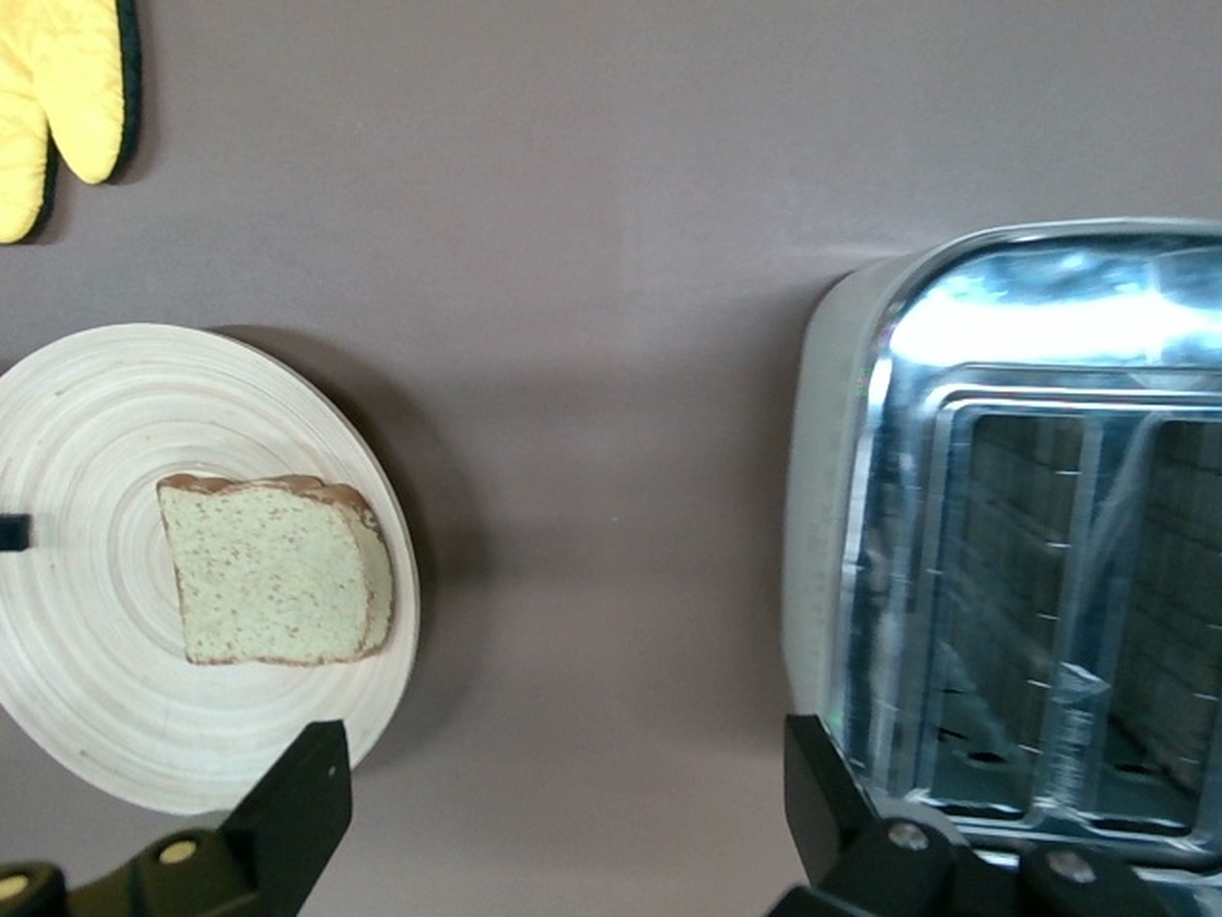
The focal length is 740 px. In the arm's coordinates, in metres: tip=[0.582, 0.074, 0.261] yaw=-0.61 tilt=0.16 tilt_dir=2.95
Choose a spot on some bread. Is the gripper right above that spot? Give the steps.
Bread: pixel (277, 572)
Spot straight below the gripper: (658, 483)
Offset right in the image ≈ -0.213 m
Offset up in the image ≈ -0.045 m
Image right, in the arm's axes = (cos(yaw), sin(yaw)) = (cos(-0.61), sin(-0.61)) = (0.820, -0.573)
Image up, in the arm's axes = (-sin(yaw), cos(yaw)) = (0.573, 0.820)
Move = offset right × image right + offset up × image up = -0.213 × (0.820, -0.573) + (-0.045) × (0.573, 0.820) = (-0.200, 0.085) m
New position = tip + move = (0.582, 0.074) + (-0.200, 0.085) = (0.382, 0.159) m
Distance to move = √((-0.200)² + 0.085²) = 0.217 m
Lined up (within 0.02 m)? 0.217 ≥ 0.02, so no
